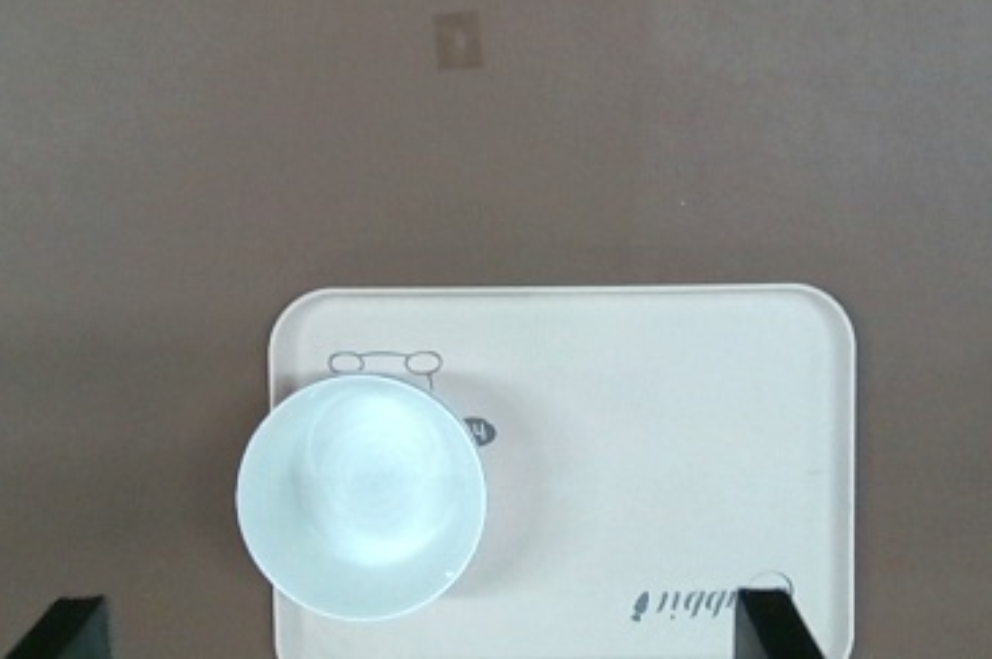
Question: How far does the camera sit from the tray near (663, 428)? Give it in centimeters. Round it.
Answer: That's 55 cm.

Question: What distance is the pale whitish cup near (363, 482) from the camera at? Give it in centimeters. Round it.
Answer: It's roughly 54 cm from the lens.

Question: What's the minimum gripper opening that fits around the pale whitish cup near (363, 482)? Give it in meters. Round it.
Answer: About 0.12 m.

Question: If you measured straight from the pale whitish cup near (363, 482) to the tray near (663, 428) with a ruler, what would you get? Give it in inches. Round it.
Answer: Around 6 in.

